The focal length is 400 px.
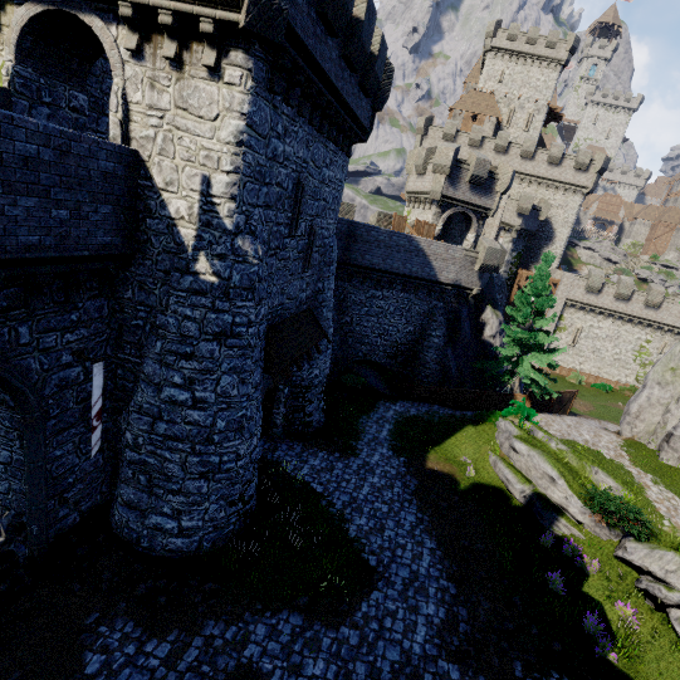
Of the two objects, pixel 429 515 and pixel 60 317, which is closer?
pixel 60 317

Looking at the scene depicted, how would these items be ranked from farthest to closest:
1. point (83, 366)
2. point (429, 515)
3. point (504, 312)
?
point (504, 312) > point (429, 515) > point (83, 366)

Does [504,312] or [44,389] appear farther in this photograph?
[504,312]

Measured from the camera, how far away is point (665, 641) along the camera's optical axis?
11.5 meters

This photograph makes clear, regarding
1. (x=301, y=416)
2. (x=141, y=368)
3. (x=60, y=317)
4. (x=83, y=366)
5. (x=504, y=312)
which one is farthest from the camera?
(x=504, y=312)

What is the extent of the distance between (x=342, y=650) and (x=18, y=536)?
9379mm

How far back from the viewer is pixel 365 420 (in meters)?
23.1

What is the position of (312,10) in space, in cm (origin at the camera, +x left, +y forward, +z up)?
(65, 1034, 811)

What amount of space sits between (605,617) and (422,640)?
6648mm

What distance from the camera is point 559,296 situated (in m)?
42.0

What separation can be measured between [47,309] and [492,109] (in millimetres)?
60211

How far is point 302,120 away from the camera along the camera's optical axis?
1265 cm

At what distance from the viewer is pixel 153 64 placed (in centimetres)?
1010

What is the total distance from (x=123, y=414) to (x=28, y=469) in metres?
2.67

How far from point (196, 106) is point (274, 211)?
10.9 feet

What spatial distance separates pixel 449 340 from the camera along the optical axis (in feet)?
97.3

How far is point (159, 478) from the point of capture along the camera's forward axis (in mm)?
12071

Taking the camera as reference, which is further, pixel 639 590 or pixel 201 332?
pixel 639 590

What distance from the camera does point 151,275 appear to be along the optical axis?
452 inches

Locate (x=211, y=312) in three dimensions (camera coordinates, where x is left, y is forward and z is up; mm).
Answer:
(3412, 11089, 723)

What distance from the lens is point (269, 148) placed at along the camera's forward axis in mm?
11176

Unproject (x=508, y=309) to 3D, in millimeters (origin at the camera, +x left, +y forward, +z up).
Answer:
(-11142, 25948, 1962)

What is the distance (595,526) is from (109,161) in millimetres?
19923
